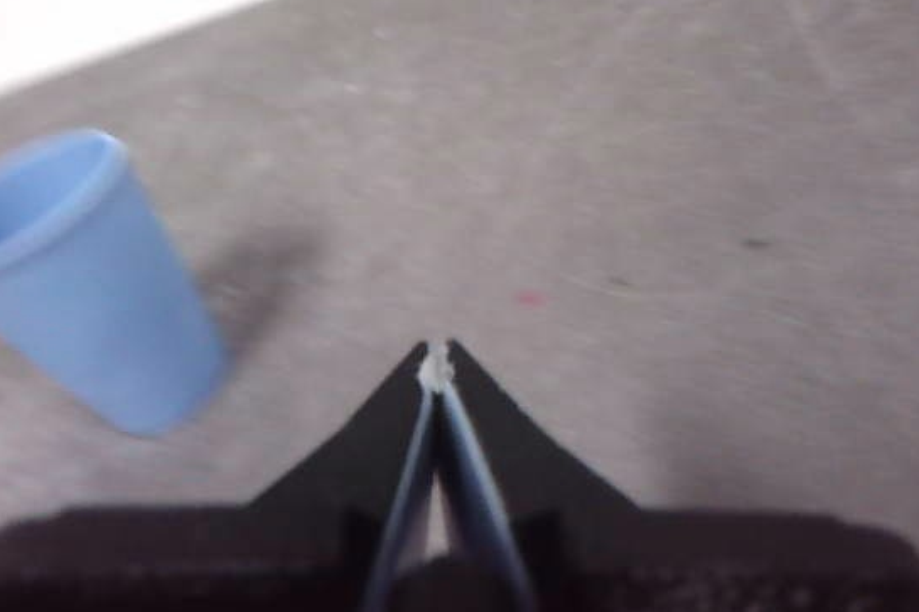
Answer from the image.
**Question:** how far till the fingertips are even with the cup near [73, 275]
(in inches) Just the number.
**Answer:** 4.9

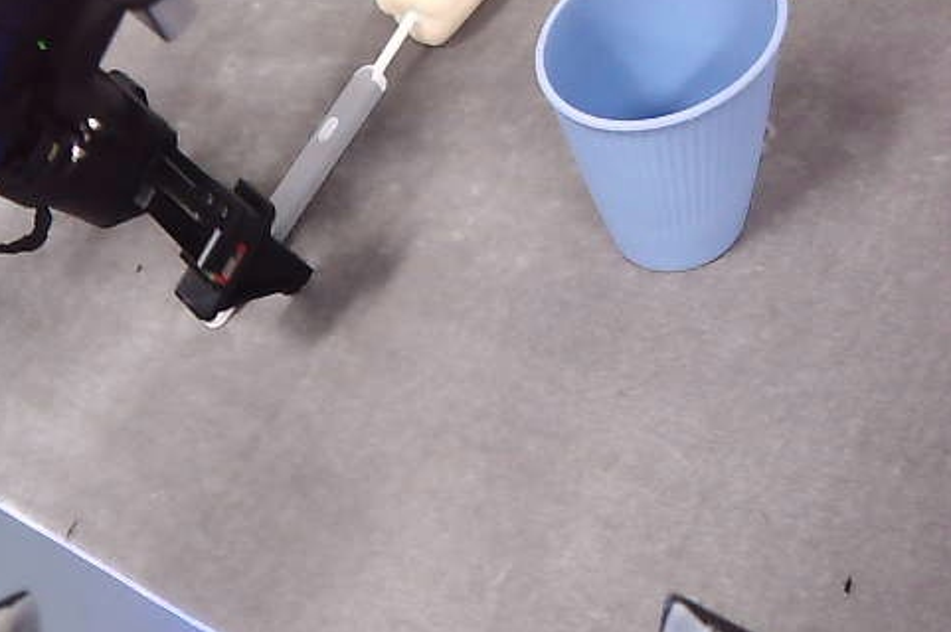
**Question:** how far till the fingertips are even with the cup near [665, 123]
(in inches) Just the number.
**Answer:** 7.5

